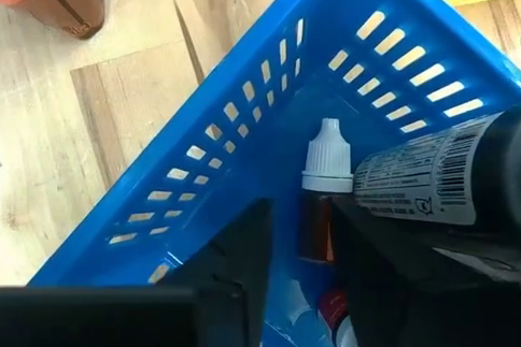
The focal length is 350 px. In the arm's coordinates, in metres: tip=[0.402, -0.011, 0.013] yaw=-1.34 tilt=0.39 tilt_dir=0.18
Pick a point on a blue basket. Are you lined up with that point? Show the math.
Blue basket: pixel (224, 169)
Where the gripper would land: (305, 214)
Offset right in the image ≈ -0.027 m
Offset up in the image ≈ 0.015 m
Image right, in the arm's axes = (cos(yaw), sin(yaw)) = (cos(-1.34), sin(-1.34)) = (0.229, -0.973)
Image up, in the arm's axes = (-sin(yaw), cos(yaw)) = (0.973, 0.229)
Move = offset right * image right + offset up * image up = -0.027 * (0.229, -0.973) + 0.015 * (0.973, 0.229) = (0.008, 0.030) m
Goal = tip + move = (0.402, -0.011) + (0.008, 0.030) = (0.410, 0.019) m
Length of the move = sqrt(0.008^2 + 0.030^2) = 0.031 m
Lined up (within 0.02 m)? 0.031 >= 0.02, so no
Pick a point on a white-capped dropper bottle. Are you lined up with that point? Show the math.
White-capped dropper bottle: pixel (322, 184)
Where the gripper would land: (305, 214)
Offset right in the image ≈ 0.005 m
Offset up in the image ≈ 0.010 m
Image right, in the arm's axes = (cos(yaw), sin(yaw)) = (cos(-1.34), sin(-1.34)) = (0.229, -0.973)
Image up, in the arm's axes = (-sin(yaw), cos(yaw)) = (0.973, 0.229)
Move = offset right * image right + offset up * image up = 0.005 * (0.229, -0.973) + 0.010 * (0.973, 0.229) = (0.011, -0.003) m
Goal = tip + move = (0.402, -0.011) + (0.011, -0.003) = (0.413, -0.014) m
Length of the move = sqrt(0.011^2 + (-0.003)^2) = 0.011 m
Lined up (within 0.02 m)? 0.011 < 0.02, so yes
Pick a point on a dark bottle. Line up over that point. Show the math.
Dark bottle: pixel (470, 181)
Where the gripper would land: (305, 214)
Offset right in the image ≈ 0.025 m
Offset up in the image ≈ 0.014 m
Image right, in the arm's axes = (cos(yaw), sin(yaw)) = (cos(-1.34), sin(-1.34)) = (0.229, -0.973)
Image up, in the arm's axes = (-sin(yaw), cos(yaw)) = (0.973, 0.229)
Move = offset right * image right + offset up * image up = 0.025 * (0.229, -0.973) + 0.014 * (0.973, 0.229) = (0.019, -0.021) m
Goal = tip + move = (0.402, -0.011) + (0.019, -0.021) = (0.421, -0.032) m
Length of the move = sqrt(0.019^2 + (-0.021)^2) = 0.028 m
Lined up before moving (within 0.02 m)? 0.028 >= 0.02, so no
